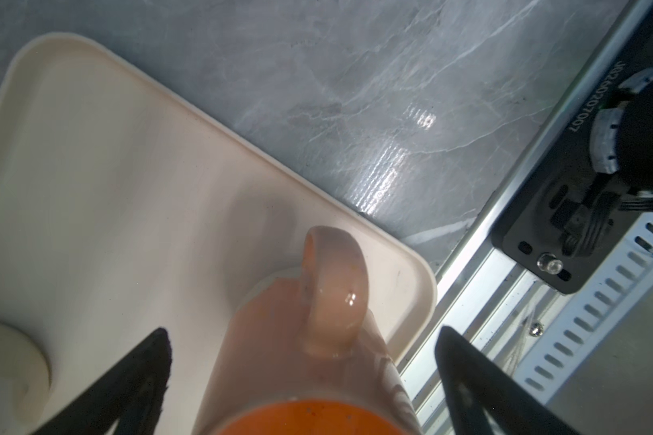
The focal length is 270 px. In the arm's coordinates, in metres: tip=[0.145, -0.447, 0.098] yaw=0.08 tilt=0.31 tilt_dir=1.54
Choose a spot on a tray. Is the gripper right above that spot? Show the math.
Tray: pixel (123, 216)
Where the gripper would land: (301, 345)
Gap right in the image ~ -0.104 m
Gap up in the image ~ 0.024 m
Image right, in the arm's axes = (cos(yaw), sin(yaw)) = (cos(0.08), sin(0.08)) = (0.997, 0.080)
Image up, in the arm's axes = (-sin(yaw), cos(yaw)) = (-0.080, 0.997)
Move = gap right * image right + gap up * image up = -0.104 * (0.997, 0.080) + 0.024 * (-0.080, 0.997) = (-0.106, 0.016) m
New position = tip + move = (0.145, -0.447) + (-0.106, 0.016) = (0.039, -0.431) m
Length of the move = sqrt((-0.106)**2 + 0.016**2) = 0.107 m
Lined up (within 0.02 m)? 0.107 >= 0.02, so no
